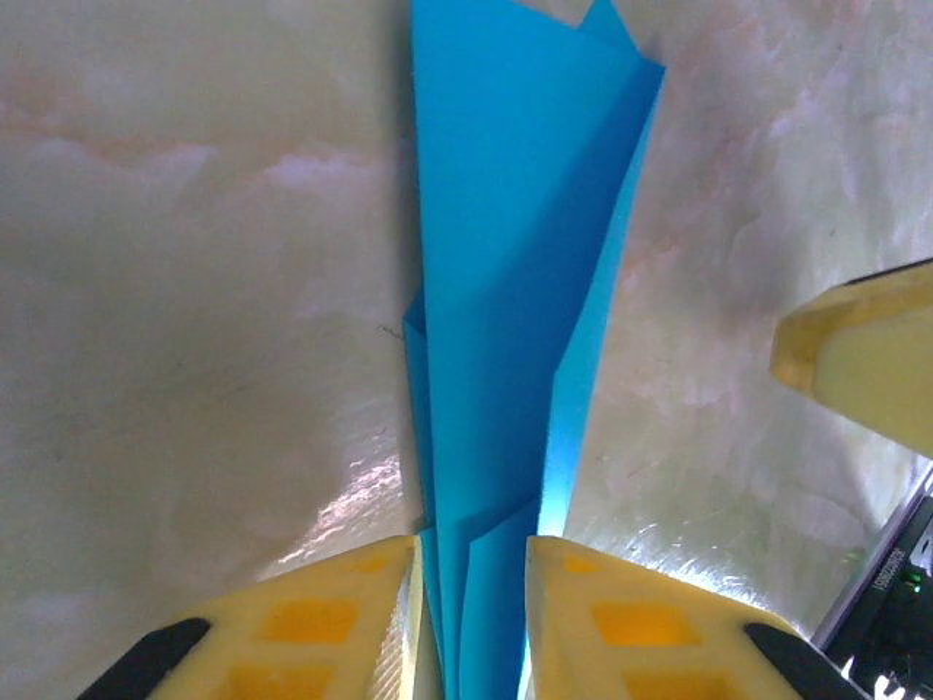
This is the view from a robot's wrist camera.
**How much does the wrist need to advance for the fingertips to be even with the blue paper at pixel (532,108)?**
Around 2.5 in forward.

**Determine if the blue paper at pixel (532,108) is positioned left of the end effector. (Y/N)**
N

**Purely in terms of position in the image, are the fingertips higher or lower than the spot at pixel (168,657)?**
The fingertips are higher in the image.

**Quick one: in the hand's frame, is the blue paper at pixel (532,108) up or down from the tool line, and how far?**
It's 2.3 in up in the gripper's frame.

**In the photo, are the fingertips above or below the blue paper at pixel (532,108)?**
In the photo, the fingertips are below the blue paper at pixel (532,108).

